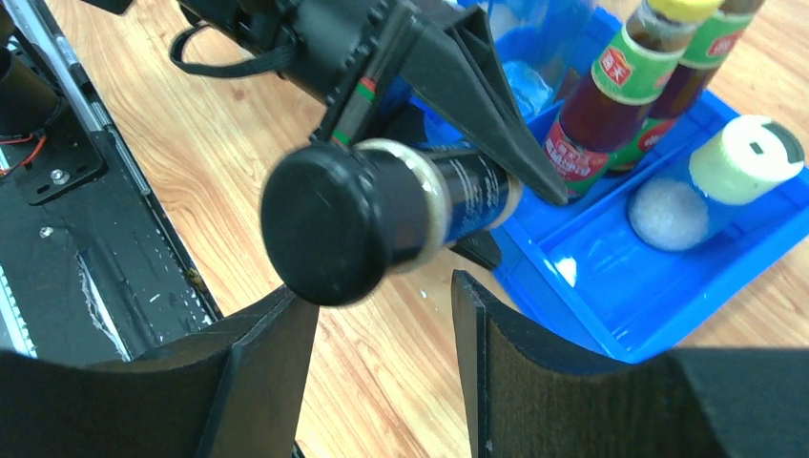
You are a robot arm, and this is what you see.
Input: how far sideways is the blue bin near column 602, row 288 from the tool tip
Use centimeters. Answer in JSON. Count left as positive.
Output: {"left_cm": -16.6}
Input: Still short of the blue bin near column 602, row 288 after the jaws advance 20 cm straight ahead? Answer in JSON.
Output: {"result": false}
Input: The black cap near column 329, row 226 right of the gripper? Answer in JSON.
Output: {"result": false}
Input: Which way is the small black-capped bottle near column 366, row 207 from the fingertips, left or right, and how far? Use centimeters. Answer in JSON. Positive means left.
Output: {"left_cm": 0.2}
